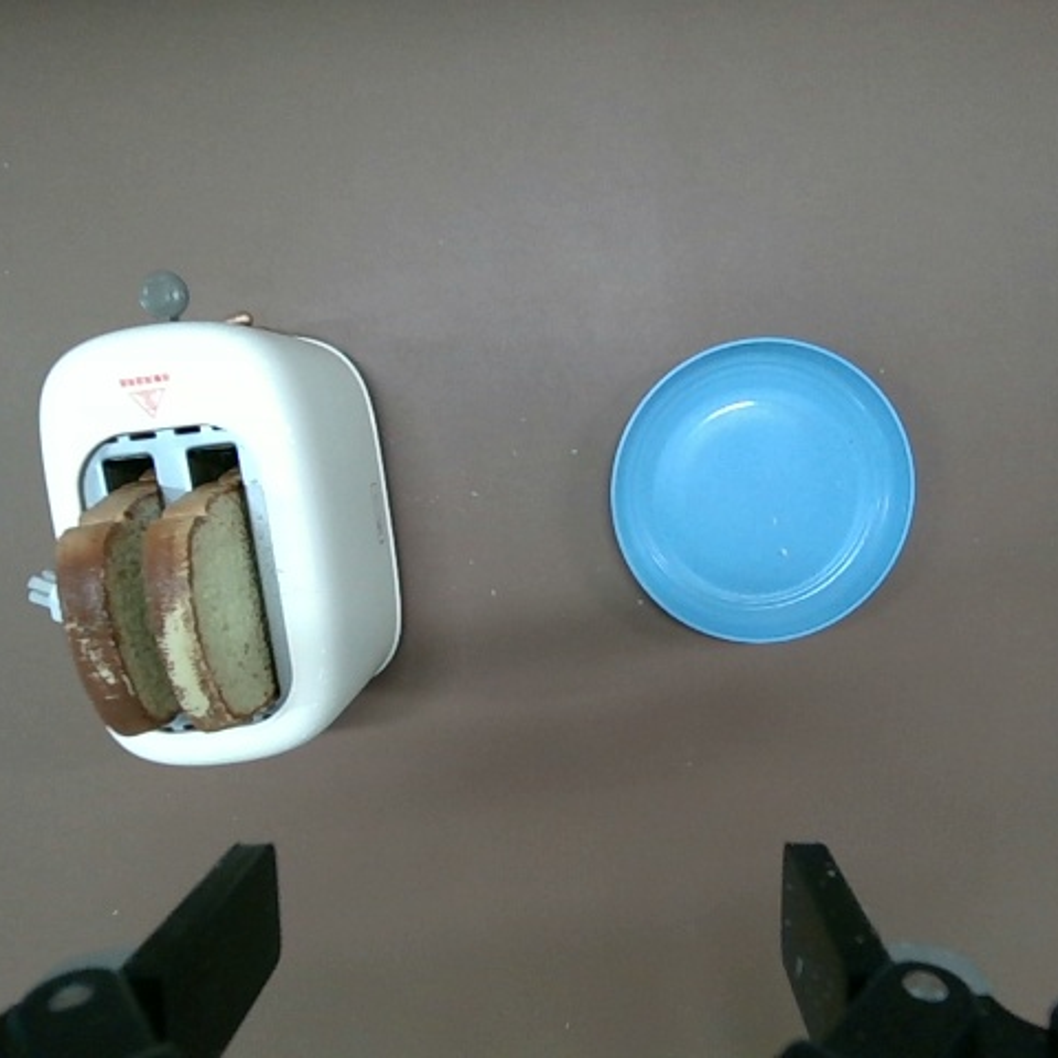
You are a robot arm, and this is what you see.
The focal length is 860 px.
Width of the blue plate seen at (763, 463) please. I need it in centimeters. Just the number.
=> 19.7
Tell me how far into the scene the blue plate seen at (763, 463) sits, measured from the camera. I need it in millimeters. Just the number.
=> 566
